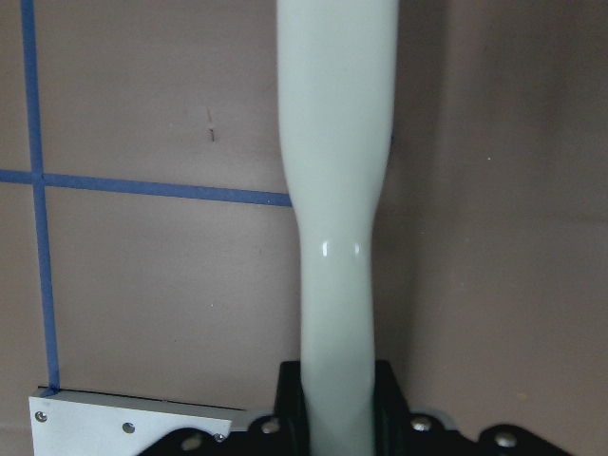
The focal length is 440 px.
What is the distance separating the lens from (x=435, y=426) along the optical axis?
11.2cm

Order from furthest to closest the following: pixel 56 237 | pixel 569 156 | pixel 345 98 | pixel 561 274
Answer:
1. pixel 56 237
2. pixel 561 274
3. pixel 569 156
4. pixel 345 98

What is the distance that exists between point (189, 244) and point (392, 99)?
24.5 centimetres

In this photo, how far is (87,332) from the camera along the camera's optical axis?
0.381 meters

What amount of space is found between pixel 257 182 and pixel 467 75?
0.170 m

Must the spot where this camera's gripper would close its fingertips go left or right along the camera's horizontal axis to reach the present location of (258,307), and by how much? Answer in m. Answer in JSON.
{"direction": "left", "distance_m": 0.052}

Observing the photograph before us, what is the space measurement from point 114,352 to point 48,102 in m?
0.213

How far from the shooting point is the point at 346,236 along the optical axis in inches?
5.71

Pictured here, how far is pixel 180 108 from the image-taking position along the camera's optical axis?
0.329 metres

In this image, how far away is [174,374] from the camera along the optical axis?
0.385 meters

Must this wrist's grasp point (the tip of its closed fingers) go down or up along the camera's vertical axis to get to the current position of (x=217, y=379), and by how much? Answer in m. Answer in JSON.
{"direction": "down", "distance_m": 0.073}

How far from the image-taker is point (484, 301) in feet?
1.143

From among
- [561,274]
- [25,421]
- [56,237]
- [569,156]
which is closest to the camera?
[569,156]

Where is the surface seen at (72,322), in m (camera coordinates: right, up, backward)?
(-0.202, -0.080, -0.380)

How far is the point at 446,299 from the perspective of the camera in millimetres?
350

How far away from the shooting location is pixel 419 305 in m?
0.353

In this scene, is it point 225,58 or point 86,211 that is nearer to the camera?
point 225,58

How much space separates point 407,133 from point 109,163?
9.00 inches

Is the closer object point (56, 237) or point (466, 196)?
point (466, 196)

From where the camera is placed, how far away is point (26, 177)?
1.150 ft

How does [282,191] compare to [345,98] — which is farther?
[282,191]

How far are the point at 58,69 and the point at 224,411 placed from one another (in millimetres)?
307

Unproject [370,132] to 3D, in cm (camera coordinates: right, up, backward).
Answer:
(2.1, 3.2, -14.5)

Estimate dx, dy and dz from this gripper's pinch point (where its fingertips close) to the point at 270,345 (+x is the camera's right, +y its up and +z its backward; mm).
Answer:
(-43, -40, -211)

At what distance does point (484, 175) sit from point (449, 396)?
0.187 m

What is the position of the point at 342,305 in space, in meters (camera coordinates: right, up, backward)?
(0.012, -0.024, -0.142)

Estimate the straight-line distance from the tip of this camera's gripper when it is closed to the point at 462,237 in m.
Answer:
0.213
